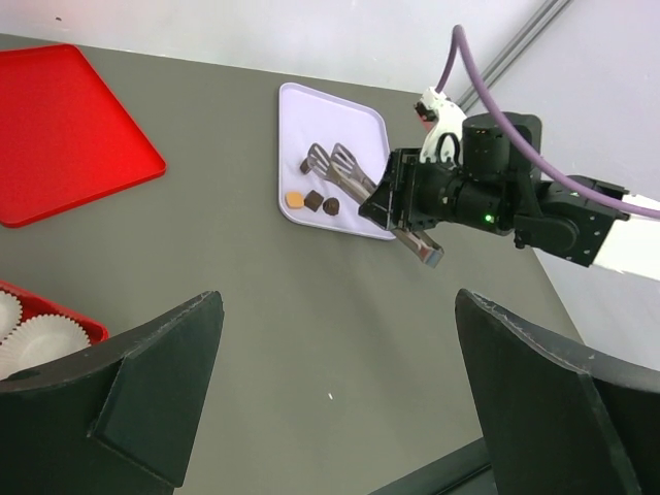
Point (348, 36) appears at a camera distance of 74.4 centimeters.
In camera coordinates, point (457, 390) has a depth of 59.9 centimeters.
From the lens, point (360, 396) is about 52.8 centimeters away.
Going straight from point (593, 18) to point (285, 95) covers 60.9 centimeters.
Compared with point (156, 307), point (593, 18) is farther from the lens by 29.4 centimeters.
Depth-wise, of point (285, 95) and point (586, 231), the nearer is point (586, 231).
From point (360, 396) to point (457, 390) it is 16.6 centimeters.
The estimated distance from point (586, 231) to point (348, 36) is 58.0 centimeters.
